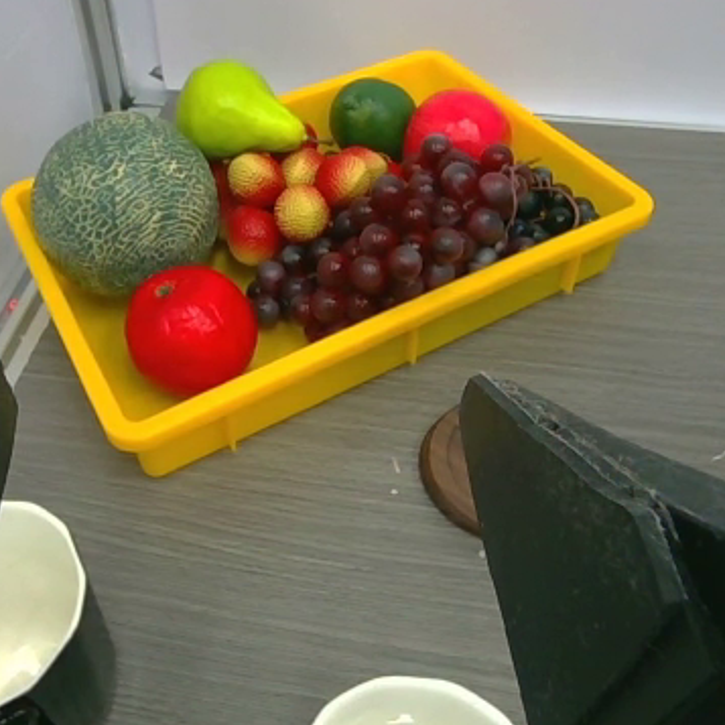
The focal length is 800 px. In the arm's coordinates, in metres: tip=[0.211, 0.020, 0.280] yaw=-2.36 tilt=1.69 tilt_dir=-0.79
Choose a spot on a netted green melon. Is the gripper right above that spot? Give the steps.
Netted green melon: at (126, 200)
Where the gripper would land: below the image
Error right in the image ≈ -0.081 m
Error up in the image ≈ 0.282 m
Image right, in the arm's axes = (cos(yaw), sin(yaw)) = (cos(-2.36), sin(-2.36)) = (-0.710, -0.704)
Image up, in the arm's axes = (-sin(yaw), cos(yaw)) = (0.704, -0.710)
Move = error right × image right + error up × image up = -0.081 × (-0.710, -0.704) + 0.282 × (0.704, -0.710) = (0.256, -0.143) m
Goal = tip + move = (0.211, 0.020) + (0.256, -0.143) = (0.467, -0.123) m
Length of the move = √(0.256² + (-0.143)²) = 0.293 m
Lined up (within 0.02 m)? 0.293 ≥ 0.02, so no
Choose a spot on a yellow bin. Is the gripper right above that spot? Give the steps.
Yellow bin: at (380, 362)
Where the gripper would land: below the image
Error right in the image ≈ 0.064 m
Error up in the image ≈ 0.224 m
Image right, in the arm's axes = (cos(yaw), sin(yaw)) = (cos(-2.36), sin(-2.36)) = (-0.710, -0.704)
Image up, in the arm's axes = (-sin(yaw), cos(yaw)) = (0.704, -0.710)
Move = error right × image right + error up × image up = 0.064 × (-0.710, -0.704) + 0.224 × (0.704, -0.710) = (0.112, -0.204) m
Goal = tip + move = (0.211, 0.020) + (0.112, -0.204) = (0.323, -0.184) m
Length of the move = √(0.112² + (-0.204)²) = 0.233 m
Lined up (within 0.02 m)? 0.233 ≥ 0.02, so no
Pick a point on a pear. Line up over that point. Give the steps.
Pear: at (234, 110)
Where the gripper would land: below the image
Error right in the image ≈ -0.019 m
Error up in the image ≈ 0.366 m
Image right, in the arm's axes = (cos(yaw), sin(yaw)) = (cos(-2.36), sin(-2.36)) = (-0.710, -0.704)
Image up, in the arm's axes = (-sin(yaw), cos(yaw)) = (0.704, -0.710)
Move = error right × image right + error up × image up = -0.019 × (-0.710, -0.704) + 0.366 × (0.704, -0.710) = (0.271, -0.246) m
Goal = tip + move = (0.211, 0.020) + (0.271, -0.246) = (0.482, -0.226) m
Length of the move = √(0.271² + (-0.246)²) = 0.366 m
Already lined up (within 0.02 m)? 0.366 ≥ 0.02, so no
